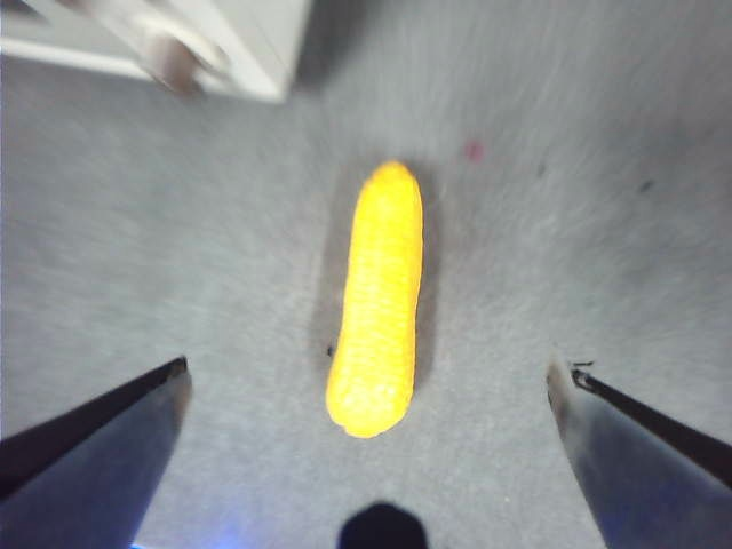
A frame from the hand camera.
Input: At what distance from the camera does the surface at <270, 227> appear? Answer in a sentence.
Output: The estimated depth of the surface at <270, 227> from the camera is 29.0cm.
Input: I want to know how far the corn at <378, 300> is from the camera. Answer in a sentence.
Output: The depth of the corn at <378, 300> is 25.0cm.
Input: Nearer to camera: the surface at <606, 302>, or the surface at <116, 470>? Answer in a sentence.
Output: Measured from the camera, the closer of the surface at <606, 302> and the surface at <116, 470> is the surface at <116, 470>.
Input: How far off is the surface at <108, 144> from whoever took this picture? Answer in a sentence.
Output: The photo places the surface at <108, 144> at a depth of 30.1cm.
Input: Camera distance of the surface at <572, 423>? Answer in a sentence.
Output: The distance between the lens and the surface at <572, 423> is 11.3cm.
